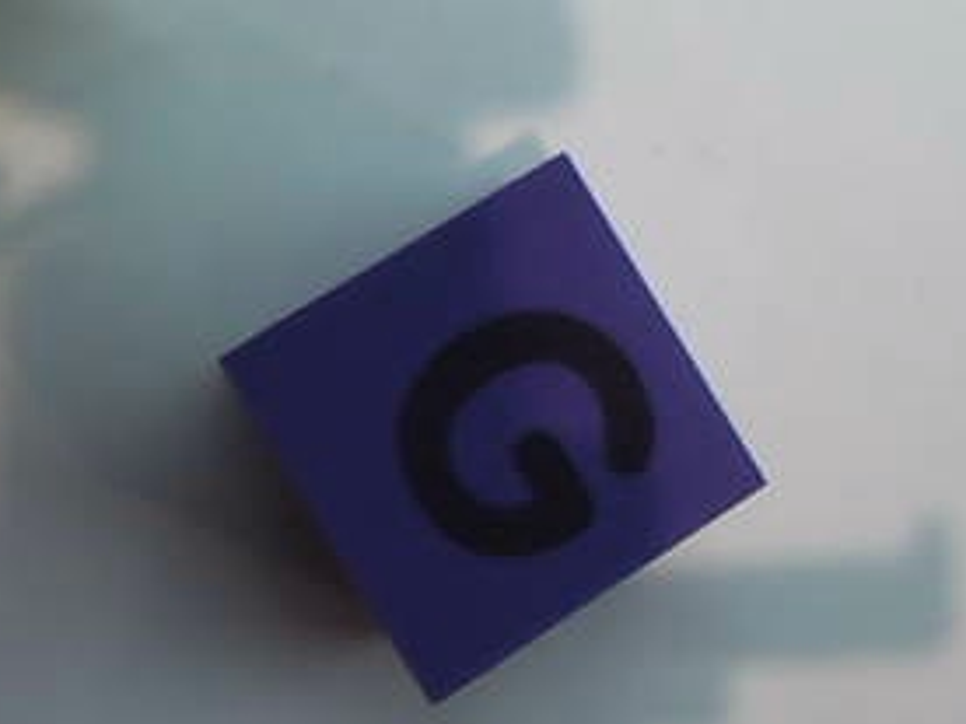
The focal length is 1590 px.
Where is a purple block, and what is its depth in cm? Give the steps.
Pixel: (495, 428)
Endpoints: (327, 530), (667, 321)
Span in pixels = √((667 - 327)² + (530 - 321)²) = 399 px
Physical span ≈ 4.9 cm
Distance from the camera = focal length · physical span / span in pixels = 1590 · 4.9 / 399 = 19.5 cm
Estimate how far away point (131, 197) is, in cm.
24.0
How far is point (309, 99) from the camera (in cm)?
24.5
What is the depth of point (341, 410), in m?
0.20
